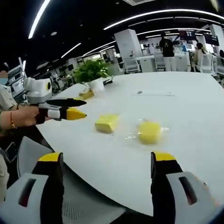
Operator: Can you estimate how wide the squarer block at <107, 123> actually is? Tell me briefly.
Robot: That'd be about 96 millimetres.
